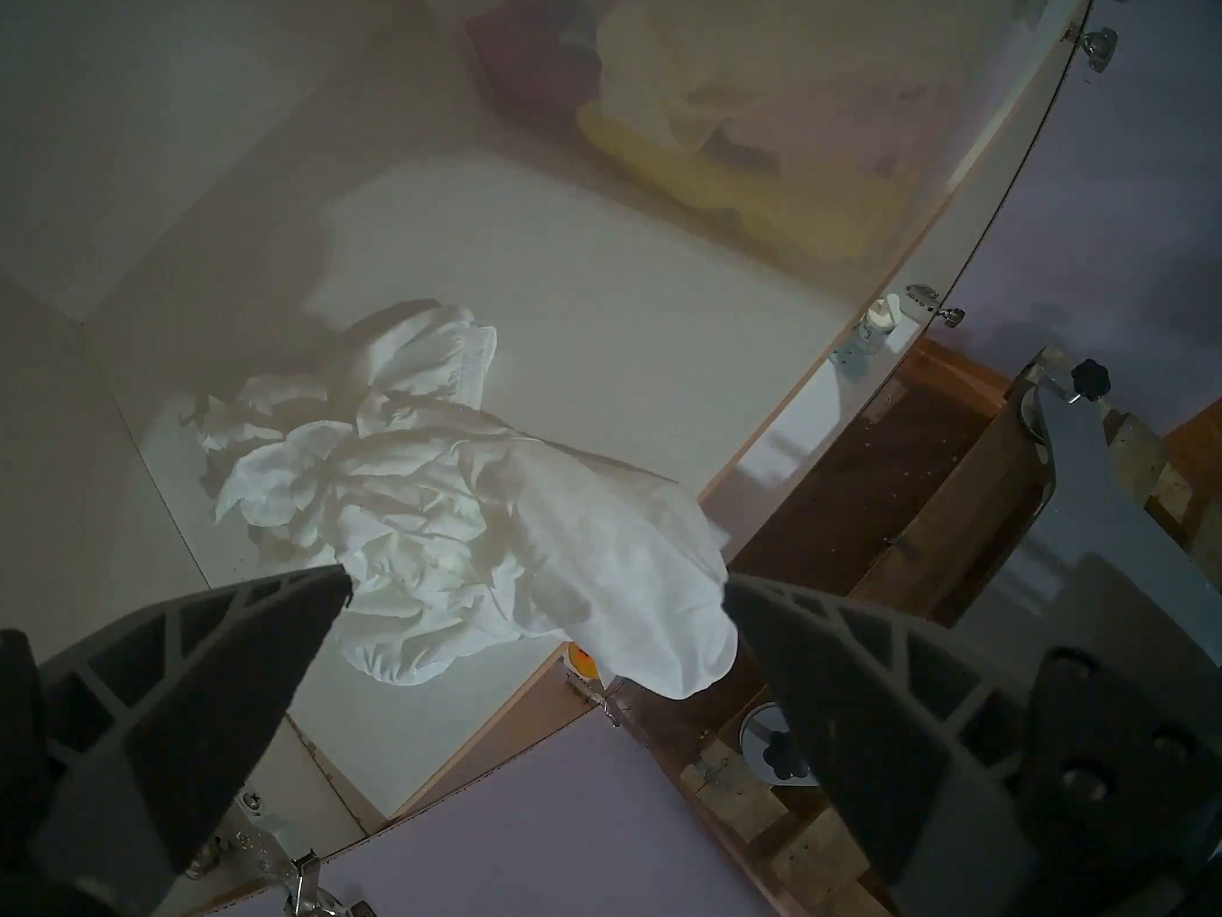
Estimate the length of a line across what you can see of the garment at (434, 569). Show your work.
Real span: about 15.0 cm
Opposite edges: (354, 665), (543, 440)
Span in pixels = sqrt((543 - 354)^2 + (665 - 440)^2) = 294 px
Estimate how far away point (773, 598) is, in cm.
9.0
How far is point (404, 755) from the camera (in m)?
0.277
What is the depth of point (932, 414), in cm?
105.3
